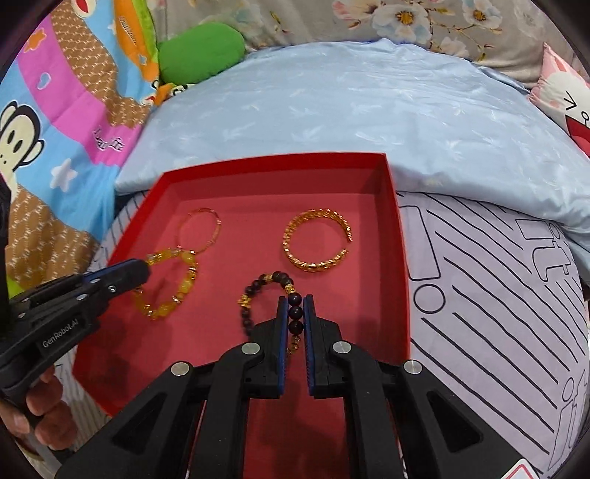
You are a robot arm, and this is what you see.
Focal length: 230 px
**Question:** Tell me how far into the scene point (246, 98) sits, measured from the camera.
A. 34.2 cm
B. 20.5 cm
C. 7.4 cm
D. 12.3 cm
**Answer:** A

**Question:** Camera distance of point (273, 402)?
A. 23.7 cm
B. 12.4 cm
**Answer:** B

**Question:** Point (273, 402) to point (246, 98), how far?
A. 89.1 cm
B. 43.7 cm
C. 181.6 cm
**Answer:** B

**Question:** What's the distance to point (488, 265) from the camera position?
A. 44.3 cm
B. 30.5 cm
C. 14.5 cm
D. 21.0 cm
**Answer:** C

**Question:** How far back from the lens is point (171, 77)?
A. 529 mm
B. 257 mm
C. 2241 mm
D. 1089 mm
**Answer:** A

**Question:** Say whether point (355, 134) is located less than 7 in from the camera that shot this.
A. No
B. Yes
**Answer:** A

